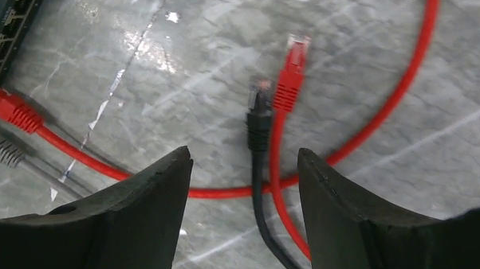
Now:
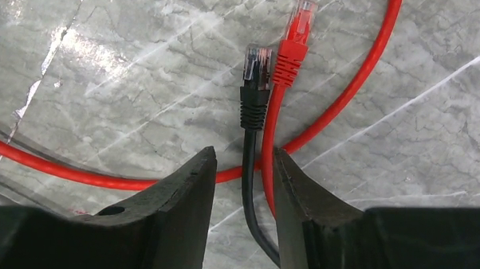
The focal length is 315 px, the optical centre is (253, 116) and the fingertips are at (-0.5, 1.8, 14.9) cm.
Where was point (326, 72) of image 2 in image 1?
[354, 102]
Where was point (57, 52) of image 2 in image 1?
[122, 79]
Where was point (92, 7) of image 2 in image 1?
[152, 43]
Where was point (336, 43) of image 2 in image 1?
[364, 77]
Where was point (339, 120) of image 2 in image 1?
[364, 147]
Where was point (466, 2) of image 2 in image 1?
out of view
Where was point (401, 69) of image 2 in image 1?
[429, 102]
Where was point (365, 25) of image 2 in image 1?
[393, 60]
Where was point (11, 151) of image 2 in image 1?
[83, 156]
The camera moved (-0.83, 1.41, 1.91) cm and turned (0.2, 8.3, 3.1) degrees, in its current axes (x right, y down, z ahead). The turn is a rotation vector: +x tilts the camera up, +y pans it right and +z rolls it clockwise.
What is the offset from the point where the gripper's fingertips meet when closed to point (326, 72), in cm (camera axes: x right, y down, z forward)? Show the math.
Match in image 1: (354, 102)
Lens distortion: small
Without the rotation = (354, 102) rotated by (-0.2, -8.3, -3.1) degrees = (305, 100)
Shift in y = 100 - 72 = 28 px
Pixels from centre = 100 - 116 = -16 px
Depth = (focal length × move down - pixels from centre × move ahead) / shift = (315 × 1.41 - (-16) × 1.91) / 28 = (444.15 - (-30.56)) / 28 = 474.71 / 28 = 17.0 cm
Right of the camera = (x - centre x) × depth / focal length = (326 - 253) × 17.0 / 315 = 3.9 cm
Down from the camera = (y - centre y) × depth / focal length = (72 - 116) × 17.0 / 315 = -2.4 cm
Offset = (right, down, depth) - fingertips = (3.9, -2.4, 17.0) - (-0.5, 1.8, 14.9) = (4.4, -4.2, 2.1) cm
Is that point where the fingertips would close? no
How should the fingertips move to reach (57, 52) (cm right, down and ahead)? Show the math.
Match in image 1: (122, 79)
Lens distortion: small
Without the rotation = (122, 79) rotated by (-0.2, -8.3, -3.1) degrees = (63, 86)
Shift in y = 86 - 52 = 34 px
Pixels from centre = 86 - 116 = -30 px
Depth = (focal length × move down - pixels from centre × move ahead) / shift = (315 × 1.41 - (-30) × 1.91) / 34 = (444.15 - (-57.3)) / 34 = 501.45 / 34 = 14.7 cm
Right of the camera ≈ -9.3 cm
Down from the camera ≈ -3.0 cm
Offset = (right, down, depth) - fingertips = (-9.3, -3.0, 14.7) - (-0.5, 1.8, 14.9) = (-8.8, -4.8, -0.2) cm
Is that point where the fingertips would close? no
